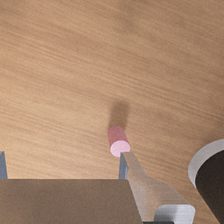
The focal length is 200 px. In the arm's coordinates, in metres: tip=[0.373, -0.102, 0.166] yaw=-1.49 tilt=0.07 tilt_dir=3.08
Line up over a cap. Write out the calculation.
Cap: pixel (117, 140)
Where the gripper would land: (71, 113)
Gap right in the image ~ 0.041 m
Gap up in the image ~ -0.012 m
Image right, in the arm's axes = (cos(yaw), sin(yaw)) = (cos(-1.49), sin(-1.49)) = (0.081, -0.997)
Image up, in the arm's axes = (-sin(yaw), cos(yaw)) = (0.997, 0.081)
Move = gap right * image right + gap up * image up = 0.041 * (0.081, -0.997) + (-0.012) * (0.997, 0.081) = (-0.009, -0.042) m
Goal = tip + move = (0.373, -0.102) + (-0.009, -0.042) = (0.364, -0.144) m
Distance to move = sqrt((-0.009)**2 + (-0.042)**2) = 0.043 m
Lined up already (within 0.02 m)? 0.043 >= 0.02, so no
